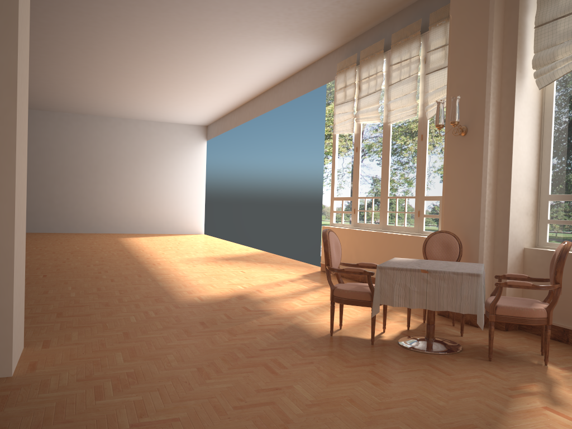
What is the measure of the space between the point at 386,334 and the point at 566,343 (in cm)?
156

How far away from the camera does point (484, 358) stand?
382 centimetres

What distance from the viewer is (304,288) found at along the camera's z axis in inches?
269

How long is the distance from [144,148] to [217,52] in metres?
8.90

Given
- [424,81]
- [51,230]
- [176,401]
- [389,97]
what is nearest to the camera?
[176,401]

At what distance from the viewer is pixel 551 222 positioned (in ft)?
15.3

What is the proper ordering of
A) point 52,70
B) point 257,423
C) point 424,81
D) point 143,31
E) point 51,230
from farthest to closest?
point 51,230, point 52,70, point 143,31, point 424,81, point 257,423

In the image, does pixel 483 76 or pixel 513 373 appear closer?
pixel 513 373

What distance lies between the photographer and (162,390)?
296 centimetres

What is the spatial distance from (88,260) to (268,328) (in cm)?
595

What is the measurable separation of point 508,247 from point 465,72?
1828 millimetres

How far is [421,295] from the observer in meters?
3.78

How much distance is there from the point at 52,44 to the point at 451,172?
25.7 ft

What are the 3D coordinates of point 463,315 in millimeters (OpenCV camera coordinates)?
(1600, 857, 4453)

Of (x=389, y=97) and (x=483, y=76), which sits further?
(x=389, y=97)

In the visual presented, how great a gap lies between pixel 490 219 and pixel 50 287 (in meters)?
5.23

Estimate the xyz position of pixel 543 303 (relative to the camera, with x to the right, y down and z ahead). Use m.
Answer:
(2.02, 0.65, 3.87)

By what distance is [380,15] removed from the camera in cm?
736

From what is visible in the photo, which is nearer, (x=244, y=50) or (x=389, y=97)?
(x=389, y=97)

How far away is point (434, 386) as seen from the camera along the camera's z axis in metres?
3.17

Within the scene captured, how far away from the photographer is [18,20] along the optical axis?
305 centimetres

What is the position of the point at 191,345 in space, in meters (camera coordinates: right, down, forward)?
(-0.74, 0.99, 3.91)

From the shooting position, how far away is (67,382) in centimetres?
302
